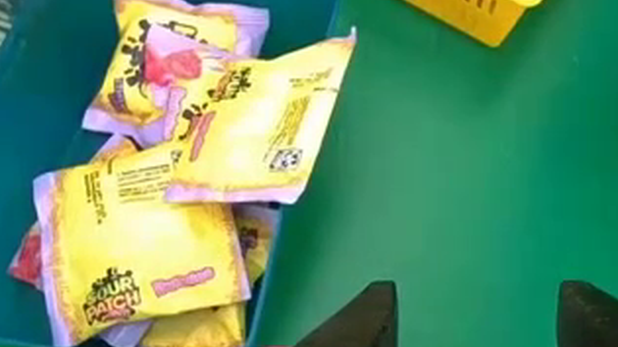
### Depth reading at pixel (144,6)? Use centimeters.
31.7

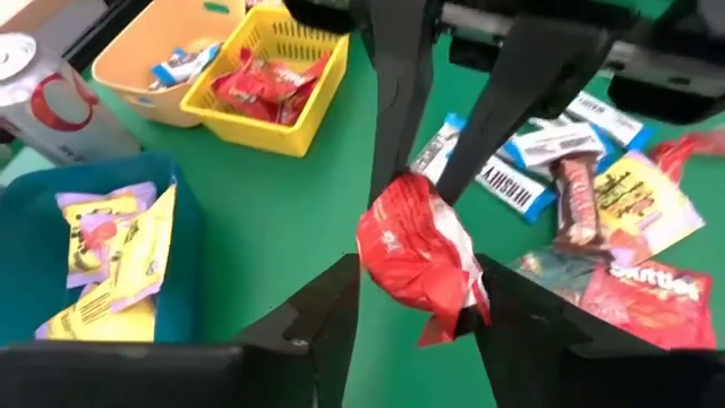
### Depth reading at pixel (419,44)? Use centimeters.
12.4

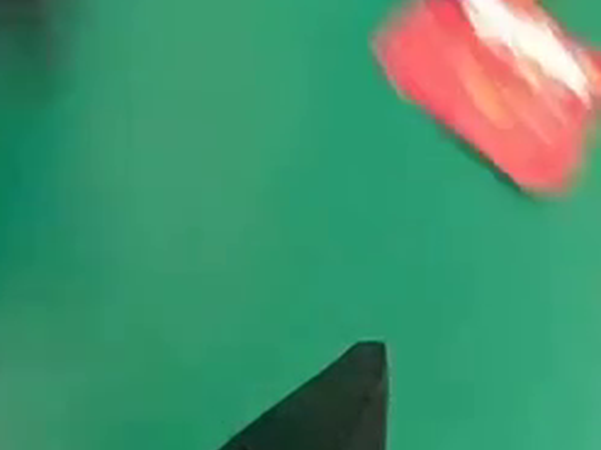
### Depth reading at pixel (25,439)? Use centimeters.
25.2

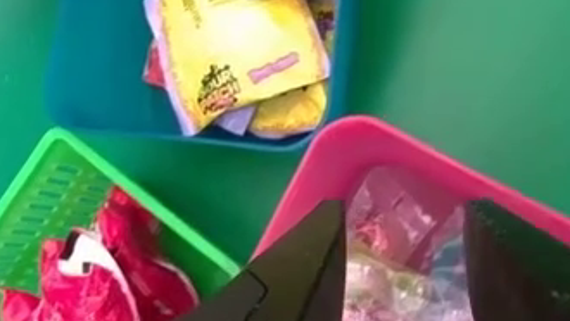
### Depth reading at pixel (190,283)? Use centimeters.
26.7

